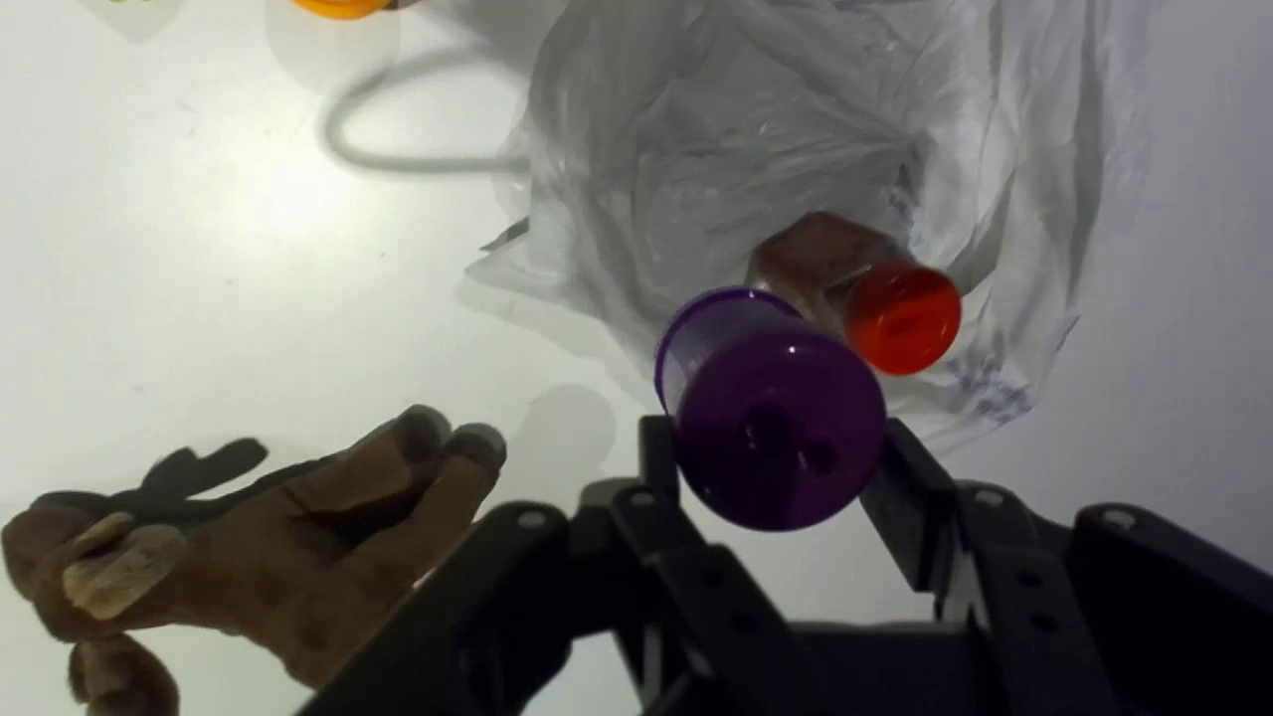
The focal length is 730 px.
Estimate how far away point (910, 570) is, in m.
0.140
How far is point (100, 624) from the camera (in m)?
0.303
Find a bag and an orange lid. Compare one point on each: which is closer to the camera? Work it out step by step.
Bag: at (930, 117), depth ≈ 35.8 cm
Orange lid: at (903, 306), depth ≈ 27.5 cm
Compare the depths: 27.5 < 35.8
Answer: orange lid
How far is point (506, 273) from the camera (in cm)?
30.7
